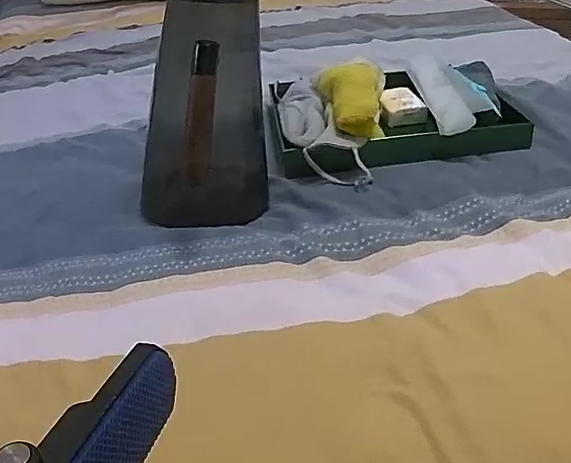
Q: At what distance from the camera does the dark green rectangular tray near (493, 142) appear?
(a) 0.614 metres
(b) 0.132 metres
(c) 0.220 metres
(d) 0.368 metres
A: a
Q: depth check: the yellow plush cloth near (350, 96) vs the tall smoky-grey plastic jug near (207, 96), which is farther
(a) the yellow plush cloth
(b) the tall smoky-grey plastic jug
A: a
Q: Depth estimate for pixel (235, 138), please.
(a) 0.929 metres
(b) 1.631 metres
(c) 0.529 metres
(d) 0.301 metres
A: c
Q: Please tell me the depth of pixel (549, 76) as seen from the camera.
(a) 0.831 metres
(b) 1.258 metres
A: a
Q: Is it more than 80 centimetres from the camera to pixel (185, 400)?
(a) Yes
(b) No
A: b
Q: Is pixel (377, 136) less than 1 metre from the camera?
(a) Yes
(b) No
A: a
